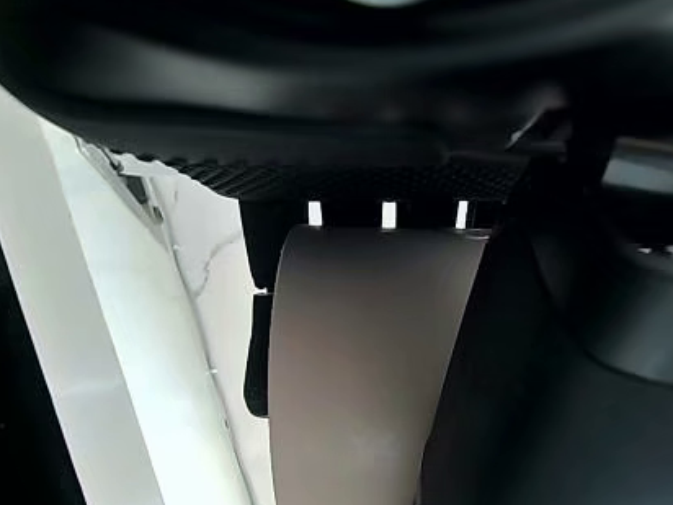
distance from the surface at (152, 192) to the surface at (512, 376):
32.1 in.
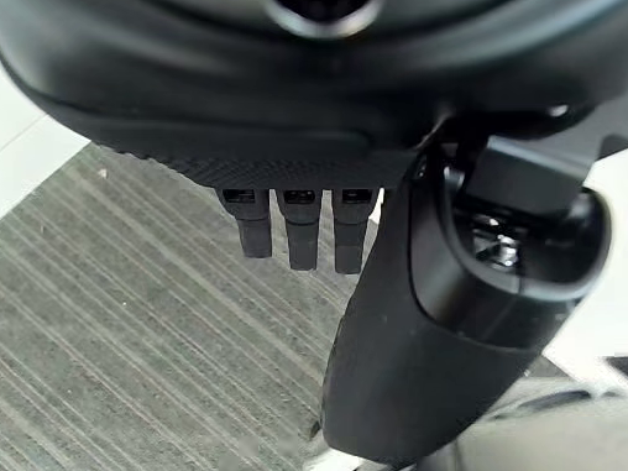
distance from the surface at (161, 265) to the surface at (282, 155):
21.5 in.
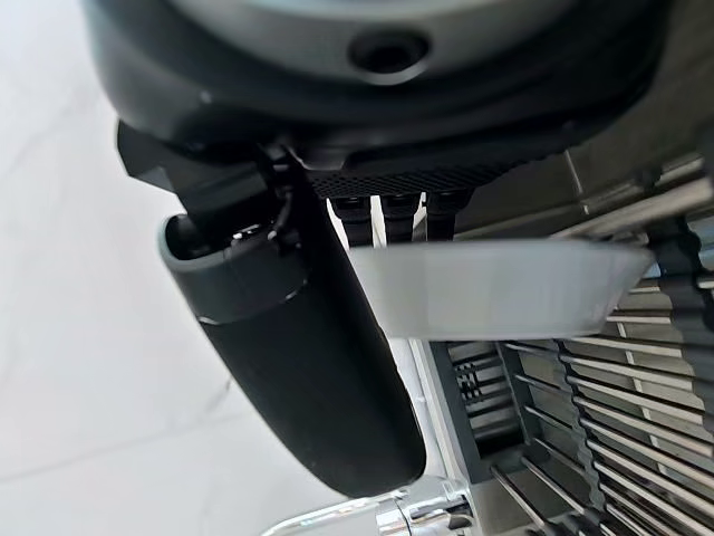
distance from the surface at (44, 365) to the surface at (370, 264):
22.9 in.
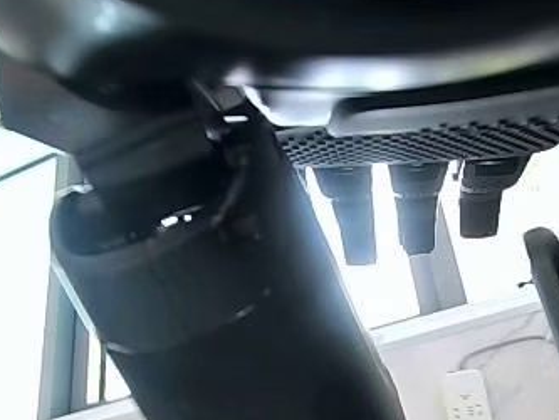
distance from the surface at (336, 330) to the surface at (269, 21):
1.4 in.
